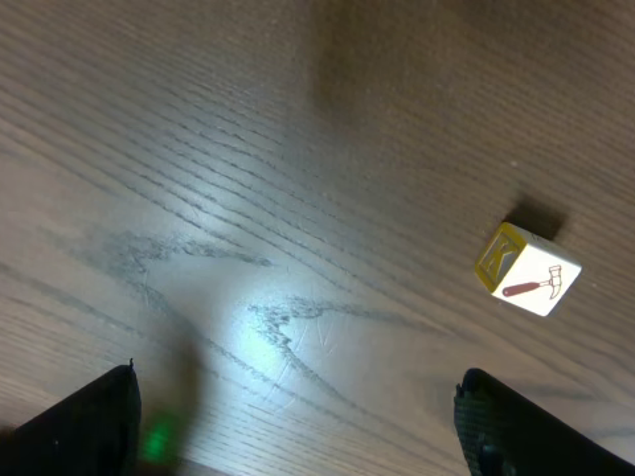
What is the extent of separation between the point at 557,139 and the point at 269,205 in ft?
0.470

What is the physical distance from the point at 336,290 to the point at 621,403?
7.58 inches

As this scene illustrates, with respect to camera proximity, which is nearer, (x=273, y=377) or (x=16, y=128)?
(x=16, y=128)

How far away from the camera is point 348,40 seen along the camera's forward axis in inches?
7.56

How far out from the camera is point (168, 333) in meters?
0.250

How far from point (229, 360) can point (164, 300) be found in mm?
53

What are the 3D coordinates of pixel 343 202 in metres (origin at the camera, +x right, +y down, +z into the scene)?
(0.013, -0.018, 0.221)

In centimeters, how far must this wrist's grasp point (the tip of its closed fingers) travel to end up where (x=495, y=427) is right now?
4.1

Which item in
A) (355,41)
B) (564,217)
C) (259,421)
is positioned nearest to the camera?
(355,41)

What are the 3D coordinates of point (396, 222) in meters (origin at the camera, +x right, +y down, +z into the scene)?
(0.040, -0.008, 0.224)

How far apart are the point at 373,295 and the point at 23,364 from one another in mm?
221

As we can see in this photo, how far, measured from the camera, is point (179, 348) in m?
0.254

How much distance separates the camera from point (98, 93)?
19.9 cm

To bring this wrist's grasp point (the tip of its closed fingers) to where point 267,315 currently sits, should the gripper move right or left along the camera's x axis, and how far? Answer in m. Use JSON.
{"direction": "left", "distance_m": 0.023}

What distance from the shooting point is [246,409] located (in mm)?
271

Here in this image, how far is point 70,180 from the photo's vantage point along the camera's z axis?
0.214 metres

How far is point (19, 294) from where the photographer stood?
9.43 inches

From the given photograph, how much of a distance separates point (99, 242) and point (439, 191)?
7.14 inches

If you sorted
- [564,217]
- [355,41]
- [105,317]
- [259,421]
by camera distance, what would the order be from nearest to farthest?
[355,41] < [564,217] < [105,317] < [259,421]

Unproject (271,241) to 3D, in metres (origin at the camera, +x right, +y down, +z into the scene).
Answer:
(-0.024, 0.002, 0.228)

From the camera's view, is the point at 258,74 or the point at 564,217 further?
the point at 564,217

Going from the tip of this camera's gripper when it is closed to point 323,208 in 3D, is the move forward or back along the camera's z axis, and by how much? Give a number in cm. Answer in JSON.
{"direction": "forward", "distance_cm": 12.7}

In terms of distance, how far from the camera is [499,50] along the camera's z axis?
19.4cm

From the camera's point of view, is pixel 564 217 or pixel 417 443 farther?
pixel 417 443

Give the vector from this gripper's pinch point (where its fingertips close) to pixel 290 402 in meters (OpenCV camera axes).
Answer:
(-0.012, 0.070, 0.174)

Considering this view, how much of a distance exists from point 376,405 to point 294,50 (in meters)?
0.209

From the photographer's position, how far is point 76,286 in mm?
237
